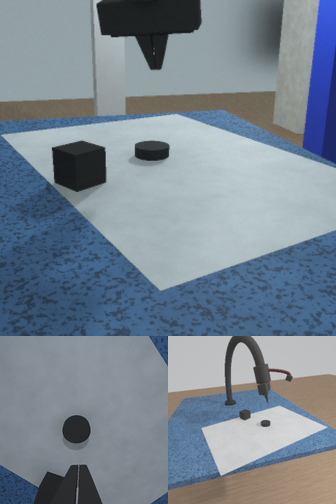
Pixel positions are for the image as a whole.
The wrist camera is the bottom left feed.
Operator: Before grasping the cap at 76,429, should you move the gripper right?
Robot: no
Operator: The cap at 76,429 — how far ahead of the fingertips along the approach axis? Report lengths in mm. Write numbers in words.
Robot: one hundred eight millimetres
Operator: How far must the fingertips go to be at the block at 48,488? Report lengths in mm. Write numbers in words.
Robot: one hundred sixty-six millimetres
